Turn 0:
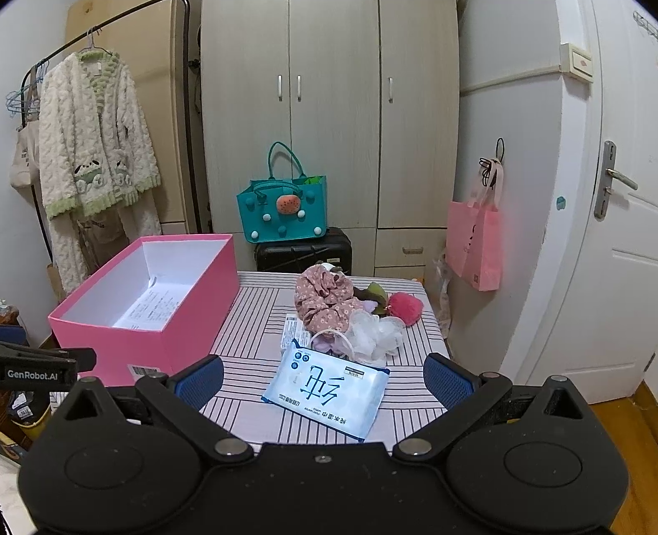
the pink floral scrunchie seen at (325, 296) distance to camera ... 17.1in
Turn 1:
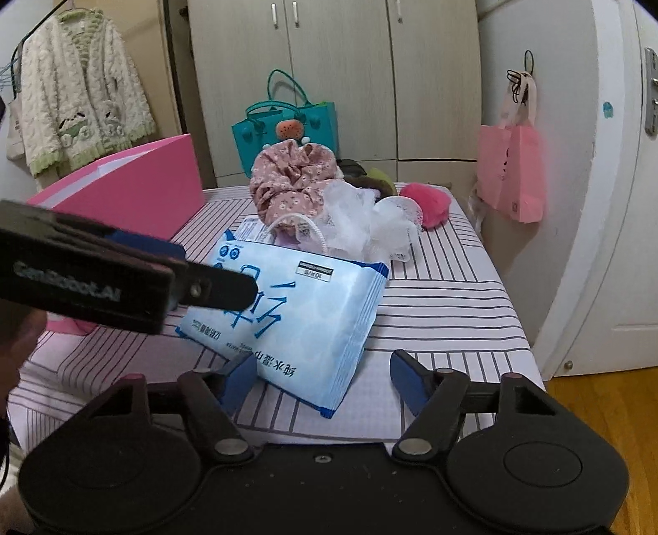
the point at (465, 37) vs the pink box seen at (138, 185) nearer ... the pink box seen at (138, 185)
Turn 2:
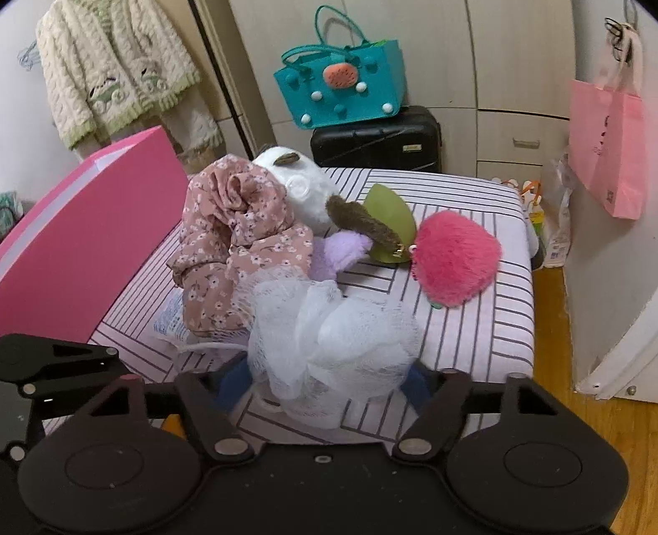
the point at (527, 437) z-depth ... 2.1in
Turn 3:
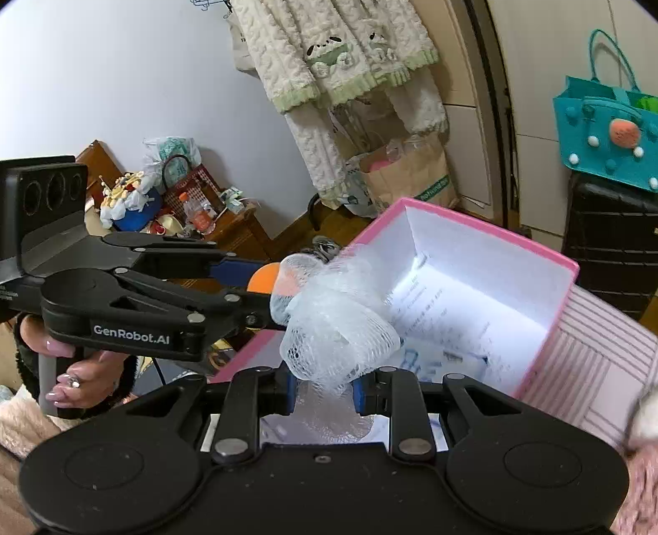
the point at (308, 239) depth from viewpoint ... 62.4in
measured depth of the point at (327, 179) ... 36.3in
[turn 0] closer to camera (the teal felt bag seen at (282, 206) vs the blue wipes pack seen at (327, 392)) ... the blue wipes pack
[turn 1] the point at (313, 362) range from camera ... 5.8in
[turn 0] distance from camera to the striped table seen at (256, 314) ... 19.3in
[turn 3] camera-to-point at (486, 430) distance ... 2.3in
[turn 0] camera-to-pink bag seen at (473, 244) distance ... 37.2in
